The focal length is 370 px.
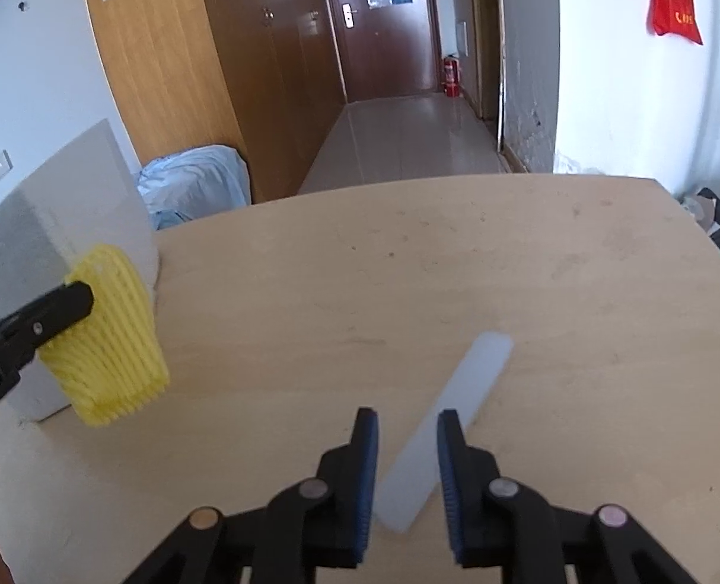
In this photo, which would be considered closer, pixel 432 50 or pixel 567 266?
pixel 567 266

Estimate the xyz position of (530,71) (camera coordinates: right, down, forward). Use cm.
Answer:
(70.5, -100.5, 126.2)

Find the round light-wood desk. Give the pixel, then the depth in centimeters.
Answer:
(554, 291), 20.0 centimeters

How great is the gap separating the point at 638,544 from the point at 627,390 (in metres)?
0.130

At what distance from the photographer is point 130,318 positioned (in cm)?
14.4

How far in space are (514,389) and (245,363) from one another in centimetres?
15.2

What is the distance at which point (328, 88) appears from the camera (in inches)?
111.52

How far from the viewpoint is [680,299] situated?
171 mm

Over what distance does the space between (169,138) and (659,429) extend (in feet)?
5.896

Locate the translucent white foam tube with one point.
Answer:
(456, 402)

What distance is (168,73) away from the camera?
116.6 cm

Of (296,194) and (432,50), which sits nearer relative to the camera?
(296,194)

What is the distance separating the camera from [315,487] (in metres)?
0.073

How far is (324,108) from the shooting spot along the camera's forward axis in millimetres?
2669

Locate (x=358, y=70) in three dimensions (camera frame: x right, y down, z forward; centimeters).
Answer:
(-8.6, -227.2, 323.1)

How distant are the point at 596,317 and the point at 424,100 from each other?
3536mm

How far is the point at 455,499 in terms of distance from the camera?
6.9cm

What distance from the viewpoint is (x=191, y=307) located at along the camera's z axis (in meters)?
0.263

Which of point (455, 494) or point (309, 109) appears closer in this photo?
point (455, 494)
